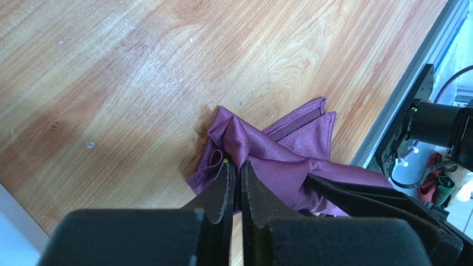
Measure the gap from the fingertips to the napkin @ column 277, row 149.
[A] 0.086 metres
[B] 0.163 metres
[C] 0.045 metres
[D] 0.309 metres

C

